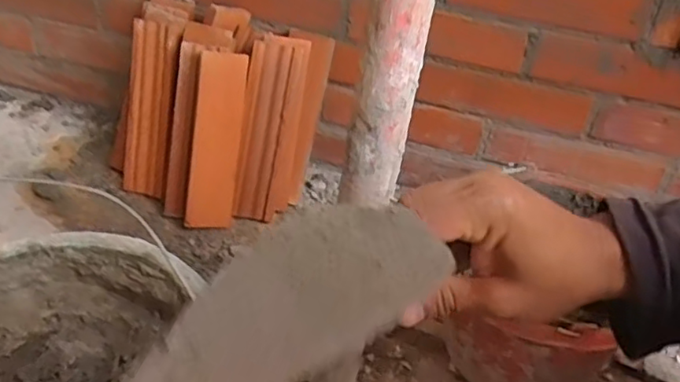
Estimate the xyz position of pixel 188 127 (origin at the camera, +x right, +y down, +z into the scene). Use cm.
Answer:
(-19.1, -8.0, 77.2)

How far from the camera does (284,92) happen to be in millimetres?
788

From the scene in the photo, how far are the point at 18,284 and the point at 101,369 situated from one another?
9.7 centimetres

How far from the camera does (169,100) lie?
2.586ft

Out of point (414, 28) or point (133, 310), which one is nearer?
point (414, 28)

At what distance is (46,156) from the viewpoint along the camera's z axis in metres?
0.90

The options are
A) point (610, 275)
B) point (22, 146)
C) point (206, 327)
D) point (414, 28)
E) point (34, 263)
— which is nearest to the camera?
point (206, 327)

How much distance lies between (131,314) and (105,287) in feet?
0.12

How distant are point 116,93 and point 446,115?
54.1 centimetres

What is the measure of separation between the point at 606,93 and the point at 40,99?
0.88 m

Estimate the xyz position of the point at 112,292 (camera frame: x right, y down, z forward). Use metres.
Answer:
(-0.190, 0.085, 0.513)

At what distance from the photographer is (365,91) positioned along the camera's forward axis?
0.41 m

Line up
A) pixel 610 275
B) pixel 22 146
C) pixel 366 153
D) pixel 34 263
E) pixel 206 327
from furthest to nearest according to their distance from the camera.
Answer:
pixel 22 146 → pixel 34 263 → pixel 366 153 → pixel 610 275 → pixel 206 327

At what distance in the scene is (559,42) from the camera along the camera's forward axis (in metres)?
0.73

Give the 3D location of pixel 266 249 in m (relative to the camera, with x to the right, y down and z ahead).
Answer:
(-0.032, 0.026, 0.268)

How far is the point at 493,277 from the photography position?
321mm

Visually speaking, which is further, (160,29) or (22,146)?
(22,146)

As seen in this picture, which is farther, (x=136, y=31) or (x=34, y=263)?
(x=136, y=31)

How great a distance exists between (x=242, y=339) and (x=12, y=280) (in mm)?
355

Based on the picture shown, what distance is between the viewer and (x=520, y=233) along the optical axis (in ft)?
1.02

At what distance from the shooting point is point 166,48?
2.569ft

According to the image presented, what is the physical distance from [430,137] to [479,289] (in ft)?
1.84

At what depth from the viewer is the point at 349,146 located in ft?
1.45
